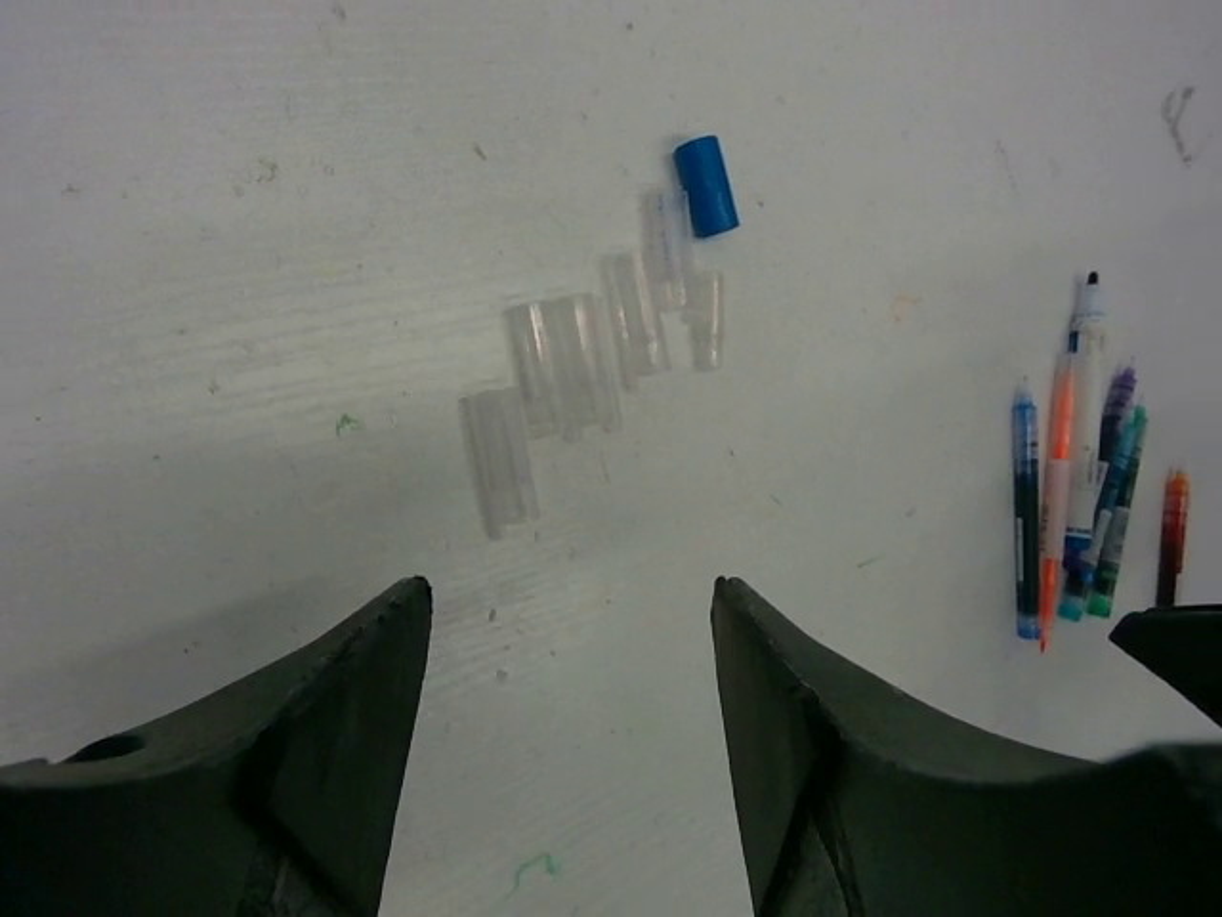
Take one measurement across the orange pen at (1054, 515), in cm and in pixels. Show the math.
Actual size: about 14.2 cm
Edge pixels: (1041, 650), (1069, 361)
Size in the image = sqrt((1069 - 1041)^2 + (650 - 361)^2) = 290 px
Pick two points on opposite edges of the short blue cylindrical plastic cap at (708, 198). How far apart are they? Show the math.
Actual size: about 3.1 cm
Edge pixels: (693, 139), (718, 233)
Size in the image = sqrt((718 - 693)^2 + (233 - 139)^2) = 97 px
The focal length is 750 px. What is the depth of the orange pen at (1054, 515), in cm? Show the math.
Depth = focal length * actual size / size in the image = 750 * 14.2 / 290 = 36.7 cm
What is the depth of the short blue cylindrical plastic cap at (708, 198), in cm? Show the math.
Depth = focal length * actual size / size in the image = 750 * 3.1 / 97 = 24.0 cm
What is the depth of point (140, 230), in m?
0.177
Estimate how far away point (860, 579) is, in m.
0.299
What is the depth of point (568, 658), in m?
0.235
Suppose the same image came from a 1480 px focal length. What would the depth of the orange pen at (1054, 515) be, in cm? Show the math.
Depth = focal length * actual size / size in the image = 1480 * 14.2 / 290 = 72.5 cm
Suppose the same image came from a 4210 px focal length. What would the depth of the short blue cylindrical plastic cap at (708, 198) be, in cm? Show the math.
Depth = focal length * actual size / size in the image = 4210 * 3.1 / 97 = 134.5 cm
